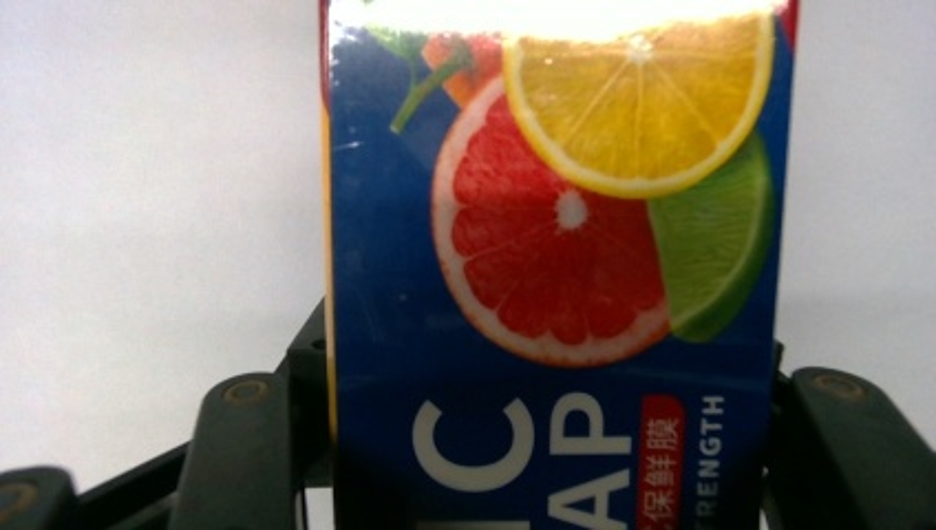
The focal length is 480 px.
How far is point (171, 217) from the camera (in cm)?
11.1
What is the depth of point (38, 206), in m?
0.11
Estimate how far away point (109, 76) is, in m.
0.11
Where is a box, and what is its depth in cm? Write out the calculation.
Pixel: (557, 131)
Opposite edges: (330, 265), (775, 265)
Apparent size = 775 - 330 = 445 px
Real size: about 5.0 cm
Distance = focal length * real size / apparent size = 480 * 5.0 / 445 = 5.4 cm
